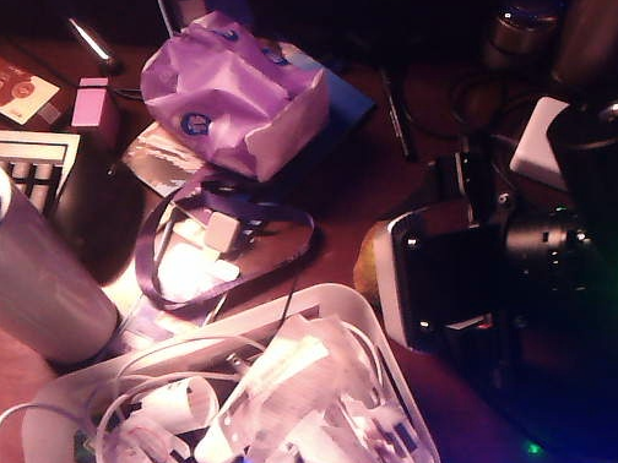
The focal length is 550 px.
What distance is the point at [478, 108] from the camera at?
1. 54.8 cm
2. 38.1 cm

1

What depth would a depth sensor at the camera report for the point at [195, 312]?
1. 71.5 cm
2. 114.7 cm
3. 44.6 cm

3

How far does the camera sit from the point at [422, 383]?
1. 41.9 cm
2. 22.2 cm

1

